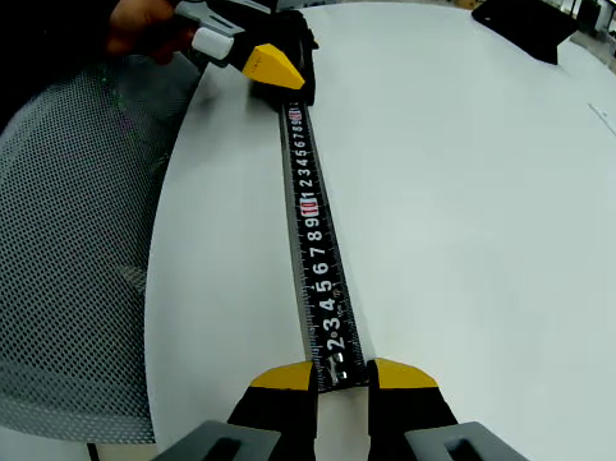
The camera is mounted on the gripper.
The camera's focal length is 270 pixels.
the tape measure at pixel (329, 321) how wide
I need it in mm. about 24mm
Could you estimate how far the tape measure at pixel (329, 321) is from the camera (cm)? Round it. about 12cm
